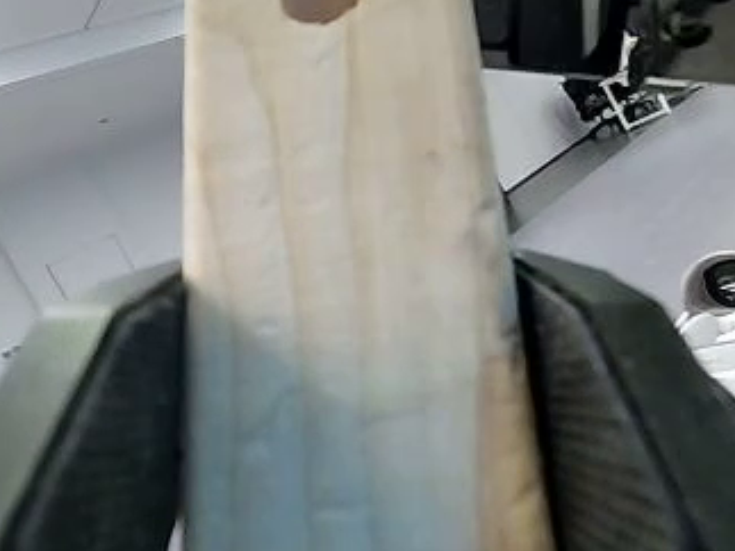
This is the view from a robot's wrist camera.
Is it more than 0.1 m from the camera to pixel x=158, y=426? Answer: No
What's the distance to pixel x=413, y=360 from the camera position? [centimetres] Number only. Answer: 8.2
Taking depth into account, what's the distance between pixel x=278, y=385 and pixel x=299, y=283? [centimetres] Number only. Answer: 1.3
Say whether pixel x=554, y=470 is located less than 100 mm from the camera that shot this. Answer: Yes
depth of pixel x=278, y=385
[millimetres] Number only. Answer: 81
